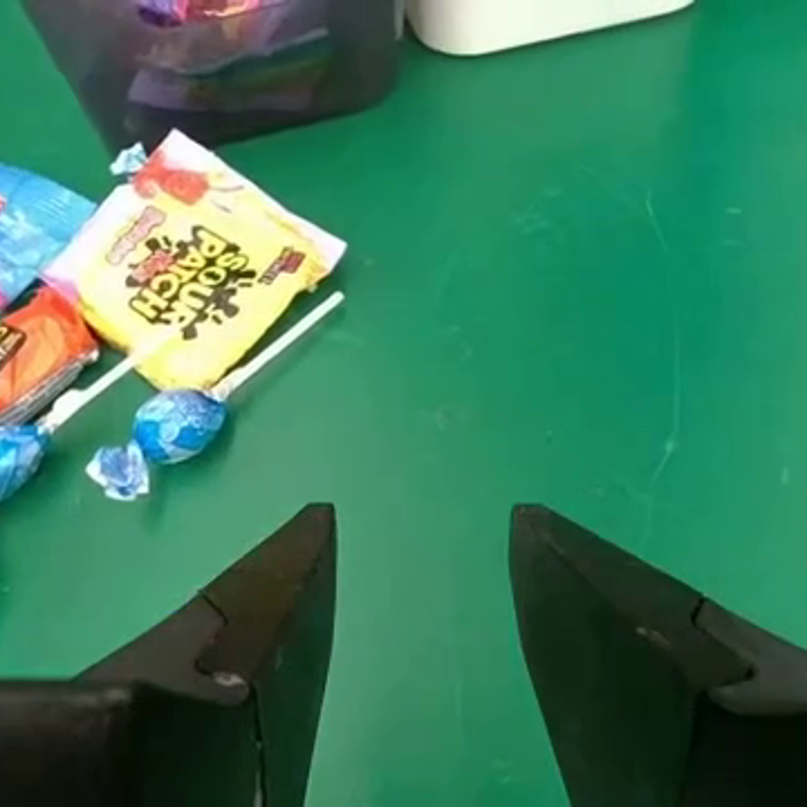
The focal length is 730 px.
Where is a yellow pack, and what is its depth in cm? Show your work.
Position in the image: (191, 258)
Edges: (109, 342), (262, 190)
Span in pixels = √((262 - 109)² + (342 - 190)²) = 216 px
True span ≈ 7.2 cm
Distance = focal length · true span / span in pixels = 730 · 7.2 / 216 = 24.3 cm
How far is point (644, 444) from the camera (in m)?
0.197
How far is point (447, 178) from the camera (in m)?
0.261
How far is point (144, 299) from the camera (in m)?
0.229
